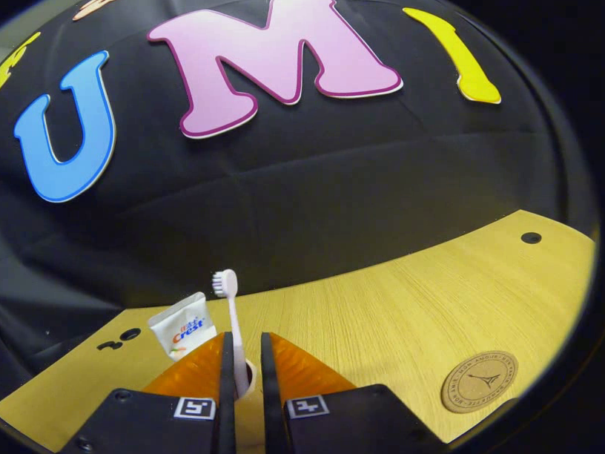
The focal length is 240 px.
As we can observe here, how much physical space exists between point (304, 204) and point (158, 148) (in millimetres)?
251

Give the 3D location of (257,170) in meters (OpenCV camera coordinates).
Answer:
(-0.064, -0.095, 0.340)

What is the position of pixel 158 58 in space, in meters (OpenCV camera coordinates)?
(-0.199, -0.315, 0.235)

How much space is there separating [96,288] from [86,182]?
0.31 m

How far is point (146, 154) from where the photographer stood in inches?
11.68

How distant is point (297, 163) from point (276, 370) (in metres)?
0.31

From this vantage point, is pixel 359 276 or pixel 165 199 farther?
pixel 359 276

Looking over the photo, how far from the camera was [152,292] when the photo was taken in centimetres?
42.5

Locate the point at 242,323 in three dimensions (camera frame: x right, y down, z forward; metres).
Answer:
(-0.090, 0.177, 0.347)

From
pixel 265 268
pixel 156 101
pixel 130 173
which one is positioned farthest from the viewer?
pixel 265 268

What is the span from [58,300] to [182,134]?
592 millimetres

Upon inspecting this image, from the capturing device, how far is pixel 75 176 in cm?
27.1

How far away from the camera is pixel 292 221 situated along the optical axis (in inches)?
15.13

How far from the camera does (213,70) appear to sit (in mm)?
262

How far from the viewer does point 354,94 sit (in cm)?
30.8

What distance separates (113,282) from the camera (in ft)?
1.30

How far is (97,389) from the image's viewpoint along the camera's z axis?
0.527 feet

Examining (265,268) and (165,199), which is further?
(265,268)

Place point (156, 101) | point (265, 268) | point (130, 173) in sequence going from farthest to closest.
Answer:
point (265, 268) → point (130, 173) → point (156, 101)

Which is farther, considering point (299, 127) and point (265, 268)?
point (265, 268)

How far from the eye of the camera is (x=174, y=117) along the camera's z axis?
0.926 ft

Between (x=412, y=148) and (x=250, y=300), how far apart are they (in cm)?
42.6

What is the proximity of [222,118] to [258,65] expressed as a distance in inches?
4.41
